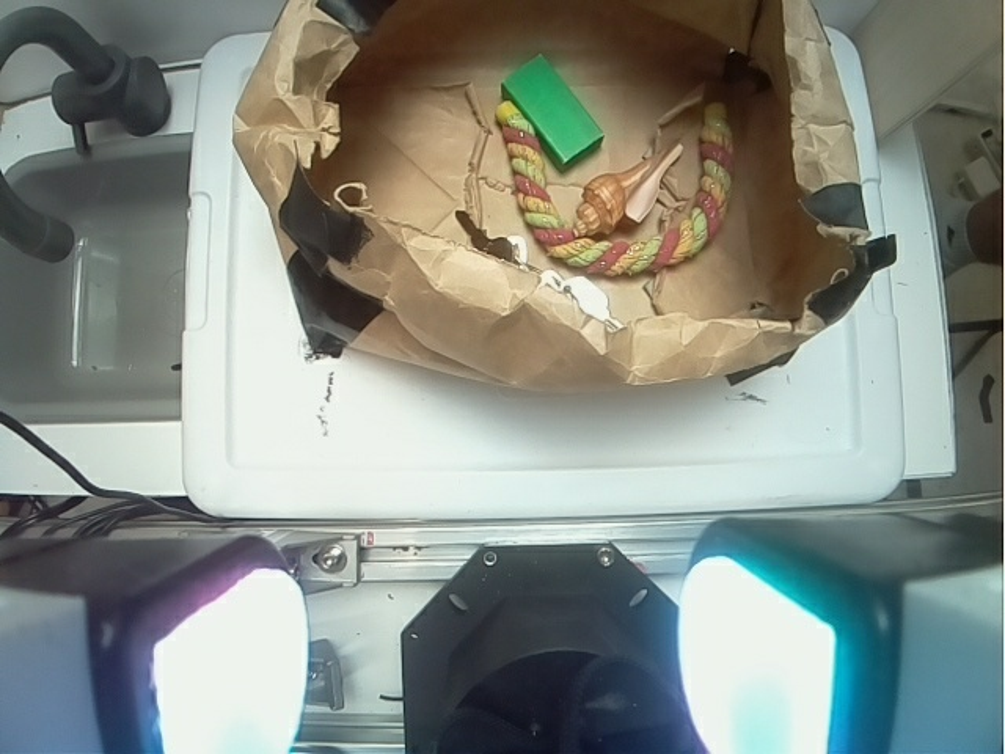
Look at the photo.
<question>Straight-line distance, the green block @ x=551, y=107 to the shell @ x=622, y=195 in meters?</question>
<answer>0.067 m</answer>
